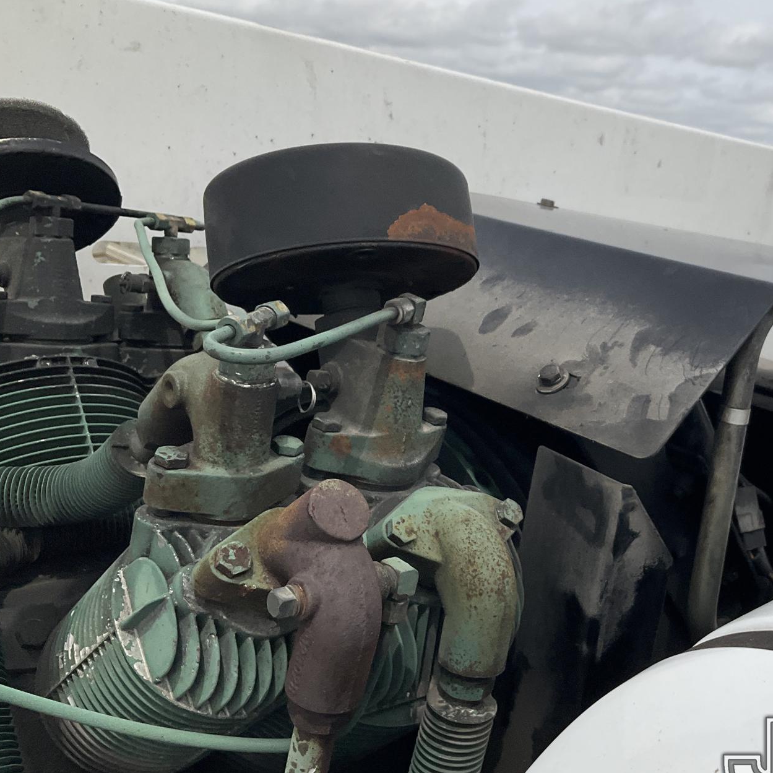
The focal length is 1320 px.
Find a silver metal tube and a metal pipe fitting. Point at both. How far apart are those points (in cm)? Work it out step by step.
Silver metal tube: pixel (733, 455), depth ≈ 114.3 cm
Metal pipe fitting: pixel (458, 578), depth ≈ 95.9 cm
Gap across the image ≈ 23.8 cm
Depth gap = 114.3 - 95.9 = 18.4 cm
Distance = sqrt(gap across the image^2 + depth gap^2) = sqrt(23.8^2 + 18.4^2) = 30.1 cm
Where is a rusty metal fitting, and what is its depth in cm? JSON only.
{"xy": [310, 595], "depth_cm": 88.9}
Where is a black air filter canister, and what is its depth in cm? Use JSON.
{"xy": [338, 225], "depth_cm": 101.5}
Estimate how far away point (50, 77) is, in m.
1.730
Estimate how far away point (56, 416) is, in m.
1.187
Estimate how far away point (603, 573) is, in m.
1.068
